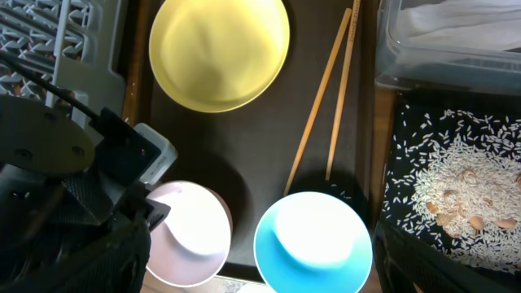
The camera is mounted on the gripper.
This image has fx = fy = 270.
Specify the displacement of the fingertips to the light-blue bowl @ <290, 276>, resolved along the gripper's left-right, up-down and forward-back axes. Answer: right 3.5 centimetres; down 18.6 centimetres; forward 13.6 centimetres
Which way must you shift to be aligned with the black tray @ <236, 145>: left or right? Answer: left
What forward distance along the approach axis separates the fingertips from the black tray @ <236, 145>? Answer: 23.6 centimetres
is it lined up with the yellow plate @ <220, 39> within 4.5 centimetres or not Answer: no
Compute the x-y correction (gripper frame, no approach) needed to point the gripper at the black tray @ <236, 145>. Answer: left 2.9 centimetres; down 6.9 centimetres
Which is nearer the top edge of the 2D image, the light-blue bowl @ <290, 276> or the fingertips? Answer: the fingertips
